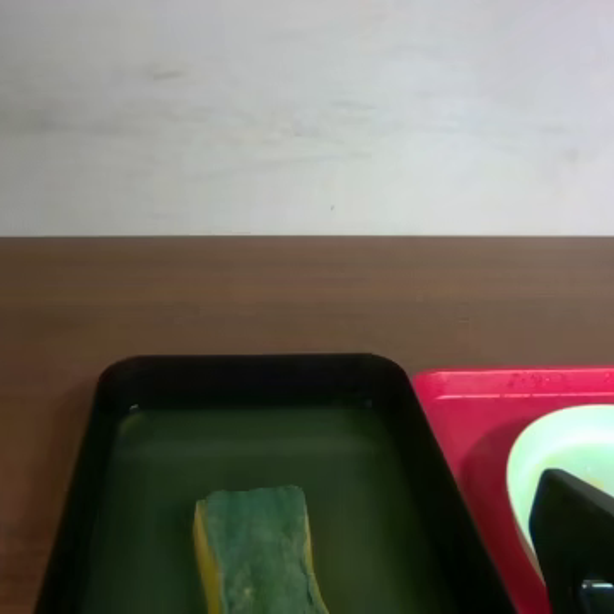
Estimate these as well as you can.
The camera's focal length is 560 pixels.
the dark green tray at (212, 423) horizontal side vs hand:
Left.
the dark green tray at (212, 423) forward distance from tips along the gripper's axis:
21.5 cm.
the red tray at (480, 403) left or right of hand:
Right.
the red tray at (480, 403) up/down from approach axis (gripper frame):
15.6 cm down.
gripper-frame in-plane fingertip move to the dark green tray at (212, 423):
3.3 cm to the left and 15.0 cm down.
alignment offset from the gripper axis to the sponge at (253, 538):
0.4 cm to the left and 13.4 cm down.
